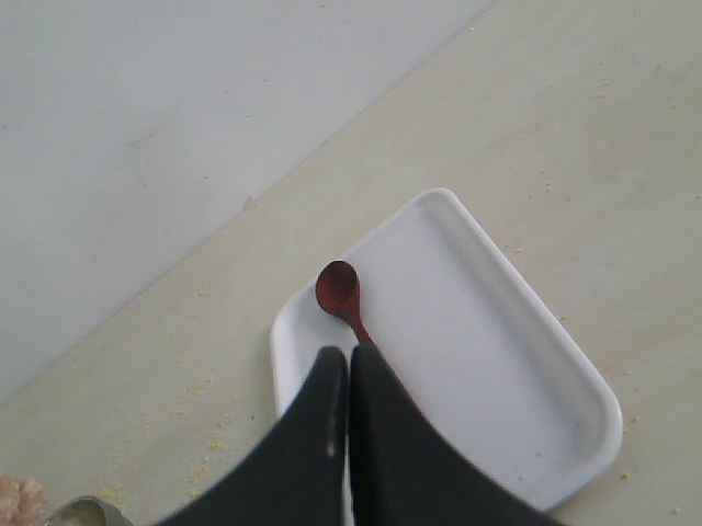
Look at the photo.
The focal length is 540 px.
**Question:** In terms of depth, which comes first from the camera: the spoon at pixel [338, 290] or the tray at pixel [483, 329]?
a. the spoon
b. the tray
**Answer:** b

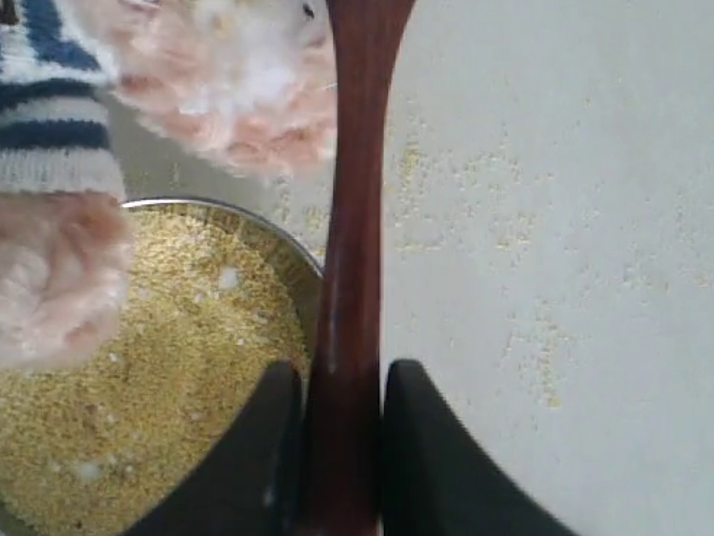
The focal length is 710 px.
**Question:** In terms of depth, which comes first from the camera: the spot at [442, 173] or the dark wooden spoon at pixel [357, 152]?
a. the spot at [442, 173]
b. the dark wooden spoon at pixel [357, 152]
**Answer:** b

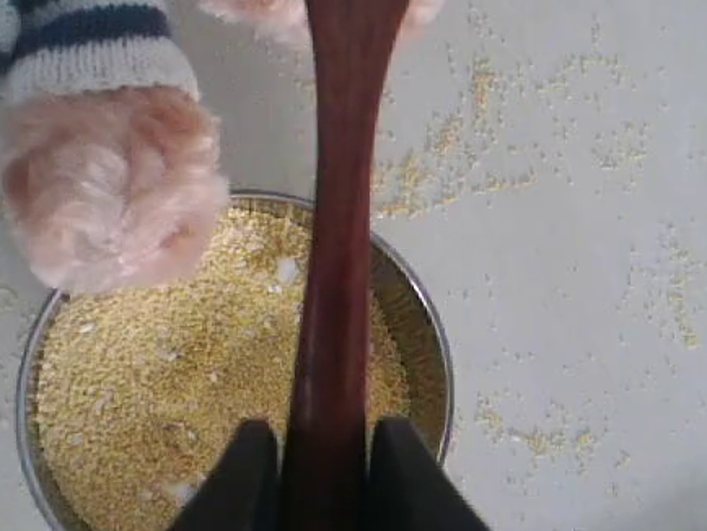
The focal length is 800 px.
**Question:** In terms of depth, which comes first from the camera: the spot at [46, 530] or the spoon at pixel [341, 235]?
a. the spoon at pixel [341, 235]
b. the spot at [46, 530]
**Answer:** a

